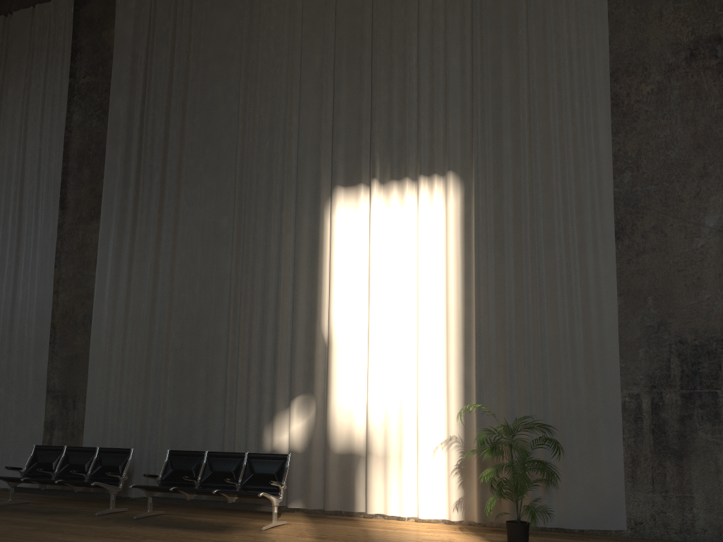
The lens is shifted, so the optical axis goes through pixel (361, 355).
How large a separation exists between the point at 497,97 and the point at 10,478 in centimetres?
805

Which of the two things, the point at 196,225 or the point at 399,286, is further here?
the point at 196,225

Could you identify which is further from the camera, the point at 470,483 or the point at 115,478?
the point at 115,478

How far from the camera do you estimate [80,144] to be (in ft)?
34.9

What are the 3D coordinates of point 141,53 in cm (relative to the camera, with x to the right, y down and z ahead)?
(-359, -492, 1013)

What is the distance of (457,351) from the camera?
25.1 ft

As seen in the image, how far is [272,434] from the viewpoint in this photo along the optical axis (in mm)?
8447

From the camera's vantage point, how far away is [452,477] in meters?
7.47

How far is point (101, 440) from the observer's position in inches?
375

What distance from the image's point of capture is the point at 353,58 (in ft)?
28.5

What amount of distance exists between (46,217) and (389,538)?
8097 millimetres

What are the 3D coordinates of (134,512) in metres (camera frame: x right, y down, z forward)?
(-3.00, 2.08, 8.20)

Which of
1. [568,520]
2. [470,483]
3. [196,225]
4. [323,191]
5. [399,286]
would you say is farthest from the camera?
[196,225]

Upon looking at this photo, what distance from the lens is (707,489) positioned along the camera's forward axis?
6662mm

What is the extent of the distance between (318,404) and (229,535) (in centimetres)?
226

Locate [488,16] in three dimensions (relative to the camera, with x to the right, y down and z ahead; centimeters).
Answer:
(164, -438, 803)

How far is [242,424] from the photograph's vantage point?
28.5 ft

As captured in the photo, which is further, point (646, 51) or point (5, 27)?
point (5, 27)

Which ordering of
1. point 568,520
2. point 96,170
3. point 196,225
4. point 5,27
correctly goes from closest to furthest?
point 568,520 → point 196,225 → point 96,170 → point 5,27

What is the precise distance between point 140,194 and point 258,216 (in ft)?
7.37

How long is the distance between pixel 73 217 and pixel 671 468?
9751 mm

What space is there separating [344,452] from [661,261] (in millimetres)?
4432

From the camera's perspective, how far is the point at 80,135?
35.1 feet
